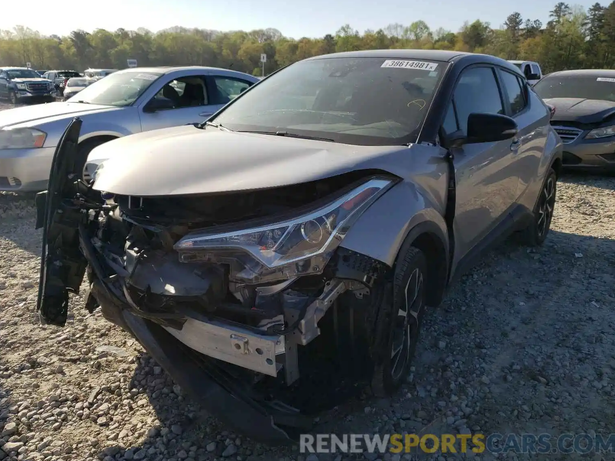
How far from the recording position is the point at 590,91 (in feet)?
30.5

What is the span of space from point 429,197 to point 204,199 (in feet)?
3.95

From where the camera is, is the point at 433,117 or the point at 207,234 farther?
the point at 433,117

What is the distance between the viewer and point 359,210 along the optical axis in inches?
81.9

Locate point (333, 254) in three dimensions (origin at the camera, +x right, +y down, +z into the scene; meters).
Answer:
(0.11, 0.10, 1.97)

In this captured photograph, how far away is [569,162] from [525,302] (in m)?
5.27

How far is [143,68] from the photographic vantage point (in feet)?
23.3

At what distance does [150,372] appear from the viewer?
2827 millimetres

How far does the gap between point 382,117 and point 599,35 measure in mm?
48905

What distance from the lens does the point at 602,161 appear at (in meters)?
7.86

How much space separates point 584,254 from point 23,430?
491 centimetres

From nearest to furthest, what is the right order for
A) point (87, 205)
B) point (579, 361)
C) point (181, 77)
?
point (87, 205) → point (579, 361) → point (181, 77)

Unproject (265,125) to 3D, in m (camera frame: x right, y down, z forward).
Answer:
(-0.27, -0.67, 3.02)

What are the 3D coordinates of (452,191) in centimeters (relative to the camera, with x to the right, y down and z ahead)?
(86, -23, 284)

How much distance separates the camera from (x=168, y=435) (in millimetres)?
2349

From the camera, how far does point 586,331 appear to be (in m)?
3.37

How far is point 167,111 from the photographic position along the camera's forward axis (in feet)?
21.1

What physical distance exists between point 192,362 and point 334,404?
2.16ft

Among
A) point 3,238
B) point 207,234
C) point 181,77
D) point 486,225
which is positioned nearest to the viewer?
point 207,234

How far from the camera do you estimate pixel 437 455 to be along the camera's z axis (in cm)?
228

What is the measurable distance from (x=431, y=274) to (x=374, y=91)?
4.01 feet

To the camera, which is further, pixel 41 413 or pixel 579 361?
pixel 579 361

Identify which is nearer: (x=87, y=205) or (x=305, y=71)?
(x=87, y=205)
